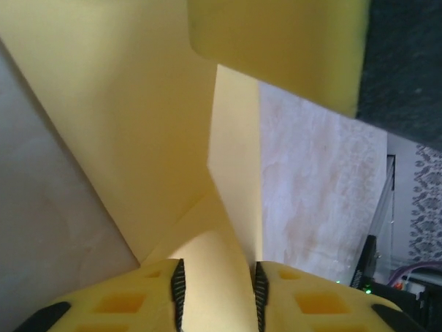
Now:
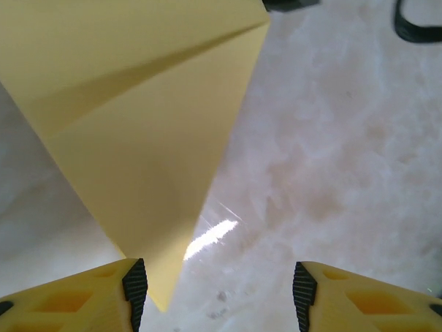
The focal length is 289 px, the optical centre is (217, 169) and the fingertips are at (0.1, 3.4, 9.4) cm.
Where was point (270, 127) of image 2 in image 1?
[289, 188]
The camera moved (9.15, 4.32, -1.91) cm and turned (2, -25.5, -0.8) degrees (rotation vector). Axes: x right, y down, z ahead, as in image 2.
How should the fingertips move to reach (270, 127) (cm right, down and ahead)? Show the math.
Same point in image 1: (289, 188)
Lens distortion: small
Without the rotation = (289, 188) rotated by (-2, 25.5, 0.8) degrees = (455, 207)
Parallax in x = 455 - 270 = 185 px
Pixels from centre = 455 - 217 = 238 px
Depth = (focal length · move right - pixels from centre · move ahead) / parallax = (289 · 9.15 - 238 · (-1.91)) / 185 = (2644.35 - (-454.58)) / 185 = 3098.93 / 185 = 16.8 cm
Right of the camera = (x - centre x) · depth / focal length = (270 - 217) · 16.8 / 289 = 3.1 cm
Down from the camera = (y - centre y) · depth / focal length = (127 - 169) · 16.8 / 289 = -2.4 cm
From the fingertips = (right, down, depth) - fingertips = (3.1, -2.4, 16.8) - (0.1, 3.4, 9.4) = (3.0, -5.8, 7.4) cm
Between the fingers? no
